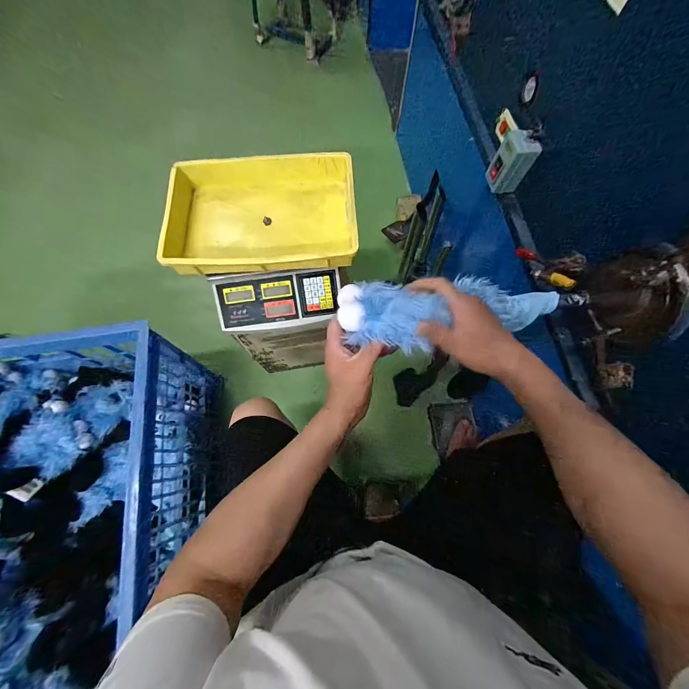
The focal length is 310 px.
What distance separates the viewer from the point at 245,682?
0.198 metres

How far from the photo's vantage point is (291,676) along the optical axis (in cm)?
20.0

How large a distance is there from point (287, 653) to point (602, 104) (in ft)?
2.546

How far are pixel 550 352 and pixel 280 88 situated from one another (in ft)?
4.959

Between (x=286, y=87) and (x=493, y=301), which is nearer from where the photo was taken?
(x=493, y=301)

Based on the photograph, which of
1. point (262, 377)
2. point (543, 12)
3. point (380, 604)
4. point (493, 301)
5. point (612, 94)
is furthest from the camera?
point (262, 377)

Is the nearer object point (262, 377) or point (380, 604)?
point (380, 604)

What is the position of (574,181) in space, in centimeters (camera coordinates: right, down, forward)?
(39.9, -28.3, 53.1)

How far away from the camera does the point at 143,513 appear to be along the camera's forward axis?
0.565 metres

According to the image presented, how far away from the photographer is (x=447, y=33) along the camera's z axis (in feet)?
2.682

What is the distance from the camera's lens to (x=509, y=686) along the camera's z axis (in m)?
0.200

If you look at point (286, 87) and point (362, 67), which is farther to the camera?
point (362, 67)

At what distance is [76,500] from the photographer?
74.5cm

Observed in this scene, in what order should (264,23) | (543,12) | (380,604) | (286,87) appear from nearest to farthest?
1. (380,604)
2. (543,12)
3. (286,87)
4. (264,23)

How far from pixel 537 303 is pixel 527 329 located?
0.215m

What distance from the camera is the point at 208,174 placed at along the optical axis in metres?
0.664

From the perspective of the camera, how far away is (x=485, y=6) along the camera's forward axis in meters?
0.699

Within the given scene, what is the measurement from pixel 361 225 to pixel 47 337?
4.195 ft

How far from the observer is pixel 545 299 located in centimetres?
41.5

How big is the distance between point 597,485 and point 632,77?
0.548 metres

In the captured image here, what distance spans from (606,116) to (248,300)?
67.7cm

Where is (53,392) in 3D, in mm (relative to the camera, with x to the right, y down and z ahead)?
(-721, 118, 755)

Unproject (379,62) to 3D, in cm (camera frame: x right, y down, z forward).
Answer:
(19.5, -155.6, 168.4)
